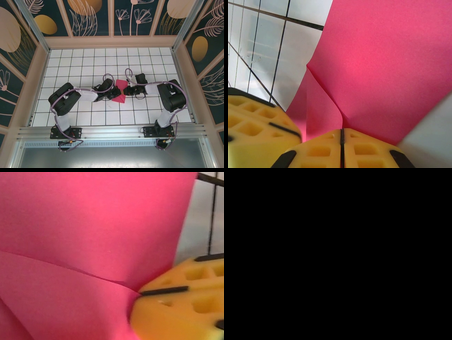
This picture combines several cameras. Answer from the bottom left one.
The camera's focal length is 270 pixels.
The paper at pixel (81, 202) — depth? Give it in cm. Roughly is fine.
10 cm
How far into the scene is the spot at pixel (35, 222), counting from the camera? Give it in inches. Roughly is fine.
3 in
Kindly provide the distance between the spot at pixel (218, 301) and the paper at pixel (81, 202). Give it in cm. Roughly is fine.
6 cm
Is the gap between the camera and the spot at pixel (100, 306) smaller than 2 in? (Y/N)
N
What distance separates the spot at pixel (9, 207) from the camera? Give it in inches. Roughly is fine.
3 in
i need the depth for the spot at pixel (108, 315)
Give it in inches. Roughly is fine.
4 in
